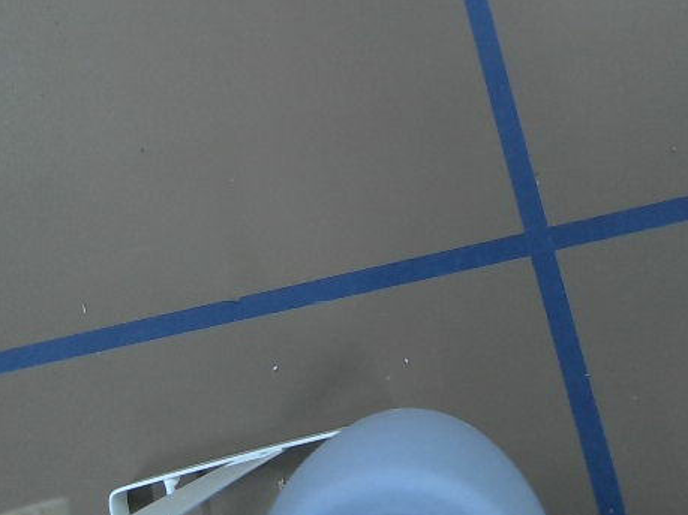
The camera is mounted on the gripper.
Taking depth into account, what's the distance between pixel (x=41, y=288) and pixel (x=364, y=289)? approximately 15.1 cm
What distance separates pixel (x=349, y=458) from pixel (x=678, y=391)? approximately 18.3 cm
Of the two, pixel (x=216, y=105) and pixel (x=349, y=458), which one is farther back? pixel (x=216, y=105)
Taking 60 cm as the threshold, is pixel (x=570, y=427) beyond it from the camera? no
checking depth order, pixel (x=678, y=391) or pixel (x=41, y=288) nearer the camera? pixel (x=678, y=391)
Estimate the distance from the camera to pixel (x=45, y=226). approximately 32.8 cm
Tell me the distance from the viewpoint to pixel (x=364, y=289). approximately 30.2 cm
Work out how far pixel (x=45, y=226) is from pixel (x=216, y=105). approximately 9.8 cm
